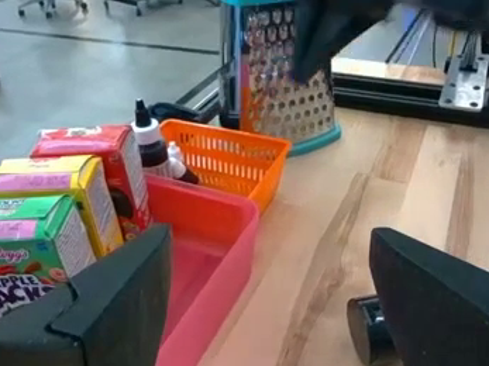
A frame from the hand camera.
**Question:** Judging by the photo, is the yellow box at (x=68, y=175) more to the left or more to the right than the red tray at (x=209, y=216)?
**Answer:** left

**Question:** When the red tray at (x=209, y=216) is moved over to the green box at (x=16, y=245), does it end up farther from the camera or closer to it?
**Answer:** closer

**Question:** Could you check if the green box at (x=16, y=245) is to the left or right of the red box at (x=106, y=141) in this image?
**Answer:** left

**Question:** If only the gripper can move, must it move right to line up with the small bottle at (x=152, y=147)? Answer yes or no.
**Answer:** No

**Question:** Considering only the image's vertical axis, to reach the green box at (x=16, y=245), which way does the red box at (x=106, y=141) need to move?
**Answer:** down

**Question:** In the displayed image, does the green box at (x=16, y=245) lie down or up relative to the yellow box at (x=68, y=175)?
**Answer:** down

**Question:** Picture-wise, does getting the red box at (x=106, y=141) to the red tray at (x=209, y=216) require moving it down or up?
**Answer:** down

